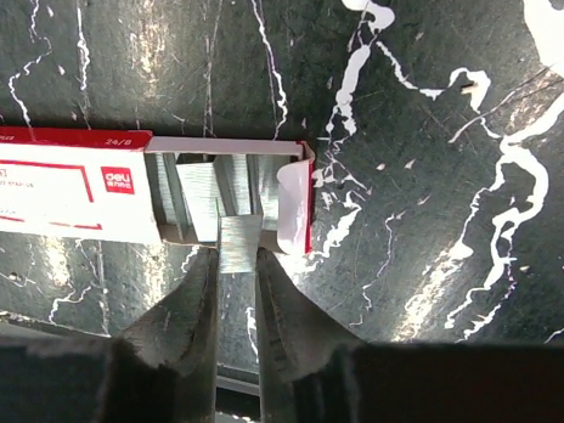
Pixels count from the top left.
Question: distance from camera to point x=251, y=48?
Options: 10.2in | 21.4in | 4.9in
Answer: 4.9in

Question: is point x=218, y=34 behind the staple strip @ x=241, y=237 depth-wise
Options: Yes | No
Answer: No

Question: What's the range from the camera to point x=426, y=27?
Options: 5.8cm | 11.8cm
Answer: 11.8cm

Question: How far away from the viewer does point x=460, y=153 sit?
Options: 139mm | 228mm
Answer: 139mm

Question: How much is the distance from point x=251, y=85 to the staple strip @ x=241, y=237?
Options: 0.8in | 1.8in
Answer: 1.8in

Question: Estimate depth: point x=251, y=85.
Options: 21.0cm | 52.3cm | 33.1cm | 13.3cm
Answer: 13.3cm

